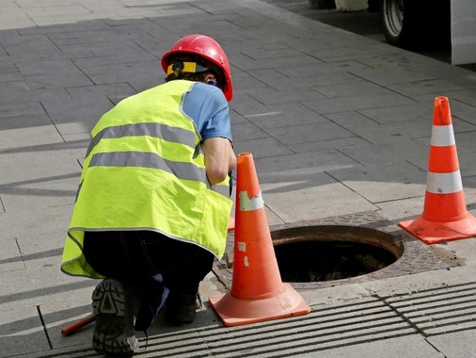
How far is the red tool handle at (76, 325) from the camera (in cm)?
455.1
